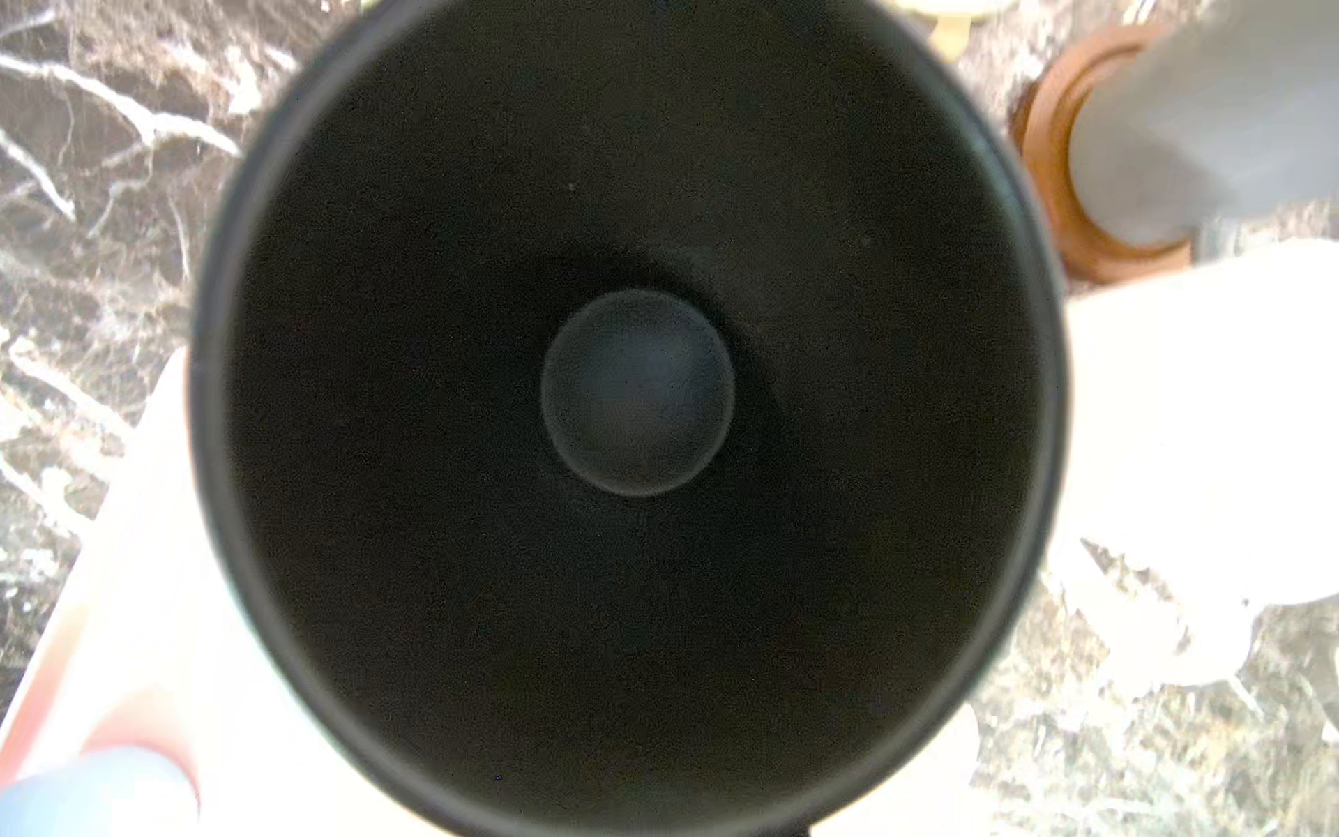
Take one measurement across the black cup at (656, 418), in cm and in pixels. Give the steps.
Real size ≈ 8.8 cm
Endpoints: (192, 418), (1065, 418)
Apparent size = 1065 - 192 = 873 px
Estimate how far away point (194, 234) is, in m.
0.196
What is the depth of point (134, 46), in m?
0.191
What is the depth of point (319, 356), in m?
0.059
